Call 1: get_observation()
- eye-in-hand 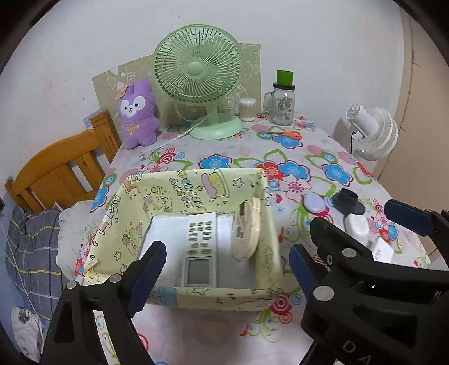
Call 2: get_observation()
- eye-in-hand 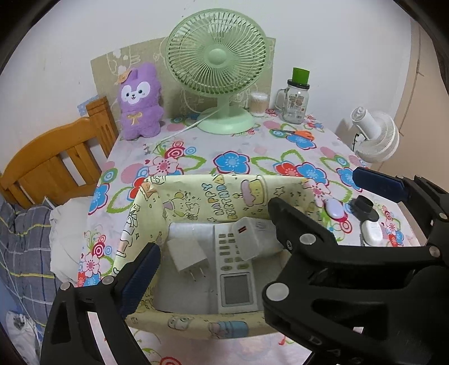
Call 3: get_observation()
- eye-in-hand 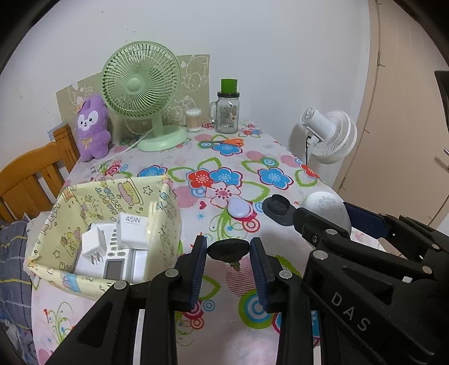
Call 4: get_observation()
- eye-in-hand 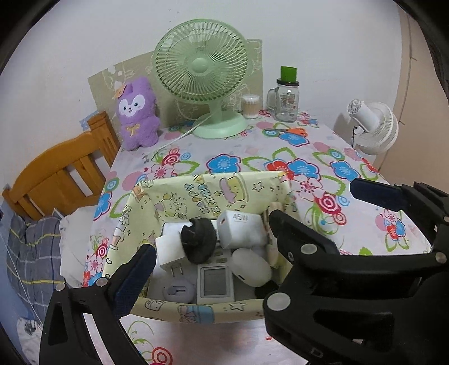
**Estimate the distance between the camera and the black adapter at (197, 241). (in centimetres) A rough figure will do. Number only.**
21

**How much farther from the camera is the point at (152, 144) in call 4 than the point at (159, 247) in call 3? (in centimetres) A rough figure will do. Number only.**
32

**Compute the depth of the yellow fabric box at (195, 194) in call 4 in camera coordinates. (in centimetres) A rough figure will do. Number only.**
22

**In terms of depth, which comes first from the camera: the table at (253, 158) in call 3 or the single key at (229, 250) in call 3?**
single key

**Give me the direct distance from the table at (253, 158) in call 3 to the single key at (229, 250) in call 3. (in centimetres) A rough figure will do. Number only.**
36

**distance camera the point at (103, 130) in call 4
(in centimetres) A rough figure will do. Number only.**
44

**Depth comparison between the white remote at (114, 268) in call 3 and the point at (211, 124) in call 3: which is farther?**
point at (211, 124) in call 3

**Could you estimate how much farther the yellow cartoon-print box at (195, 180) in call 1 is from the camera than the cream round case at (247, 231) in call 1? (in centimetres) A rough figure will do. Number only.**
3

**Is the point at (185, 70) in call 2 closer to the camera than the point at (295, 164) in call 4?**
Yes

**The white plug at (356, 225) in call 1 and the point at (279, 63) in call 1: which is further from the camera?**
point at (279, 63) in call 1

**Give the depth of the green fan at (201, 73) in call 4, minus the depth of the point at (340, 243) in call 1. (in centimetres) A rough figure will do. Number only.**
22

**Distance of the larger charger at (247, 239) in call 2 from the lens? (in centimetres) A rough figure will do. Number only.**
19

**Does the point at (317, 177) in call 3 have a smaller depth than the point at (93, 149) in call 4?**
Yes

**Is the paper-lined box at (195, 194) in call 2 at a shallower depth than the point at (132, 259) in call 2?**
No

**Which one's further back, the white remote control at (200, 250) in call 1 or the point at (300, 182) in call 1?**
point at (300, 182) in call 1

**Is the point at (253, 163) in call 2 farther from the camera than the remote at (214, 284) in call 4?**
Yes

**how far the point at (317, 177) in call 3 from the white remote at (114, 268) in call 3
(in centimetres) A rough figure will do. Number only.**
46

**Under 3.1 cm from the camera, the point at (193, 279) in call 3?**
No

